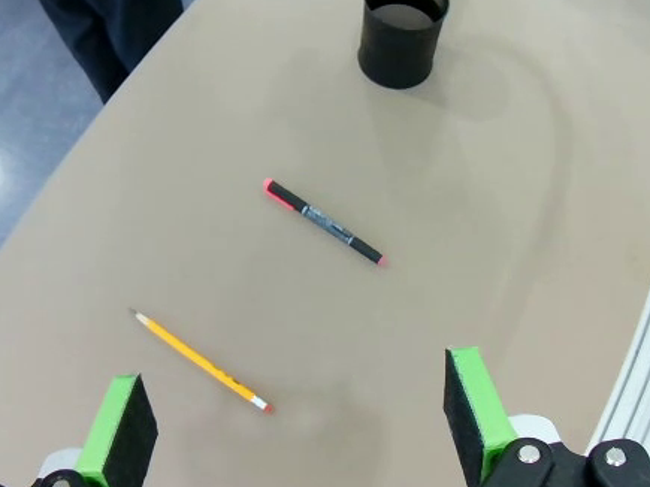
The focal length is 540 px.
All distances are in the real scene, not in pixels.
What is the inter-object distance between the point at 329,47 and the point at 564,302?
0.365 metres

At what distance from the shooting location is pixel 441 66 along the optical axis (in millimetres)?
565

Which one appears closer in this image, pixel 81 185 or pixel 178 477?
pixel 178 477

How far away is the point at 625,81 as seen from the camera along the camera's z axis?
22.21 inches

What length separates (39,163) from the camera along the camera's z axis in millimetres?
1582

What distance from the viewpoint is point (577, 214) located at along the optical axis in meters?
0.516

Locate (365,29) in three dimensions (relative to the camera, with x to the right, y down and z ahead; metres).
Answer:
(0.041, -0.209, 0.501)

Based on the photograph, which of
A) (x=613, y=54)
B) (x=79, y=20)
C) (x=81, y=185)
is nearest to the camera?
(x=81, y=185)

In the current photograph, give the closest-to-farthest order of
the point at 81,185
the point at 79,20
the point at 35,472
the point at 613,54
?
the point at 35,472
the point at 81,185
the point at 613,54
the point at 79,20

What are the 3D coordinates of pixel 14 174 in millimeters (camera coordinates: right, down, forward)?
(-1023, -225, 1574)

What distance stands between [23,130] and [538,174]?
5.538 ft

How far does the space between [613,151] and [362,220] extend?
29.5 cm

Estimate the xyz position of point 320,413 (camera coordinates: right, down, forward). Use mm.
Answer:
(-3, 149, 462)

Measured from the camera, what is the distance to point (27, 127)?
1624 mm

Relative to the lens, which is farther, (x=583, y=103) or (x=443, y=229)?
(x=583, y=103)

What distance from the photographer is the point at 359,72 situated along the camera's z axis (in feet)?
1.847

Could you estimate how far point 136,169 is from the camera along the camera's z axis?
0.530 m

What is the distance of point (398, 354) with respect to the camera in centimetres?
47.6

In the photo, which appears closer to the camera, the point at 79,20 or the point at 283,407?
the point at 283,407

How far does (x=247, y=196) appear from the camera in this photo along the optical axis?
0.521m

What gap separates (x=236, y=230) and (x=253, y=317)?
0.279 ft

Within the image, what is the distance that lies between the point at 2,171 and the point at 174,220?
1.430 metres

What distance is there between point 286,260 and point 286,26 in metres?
0.275
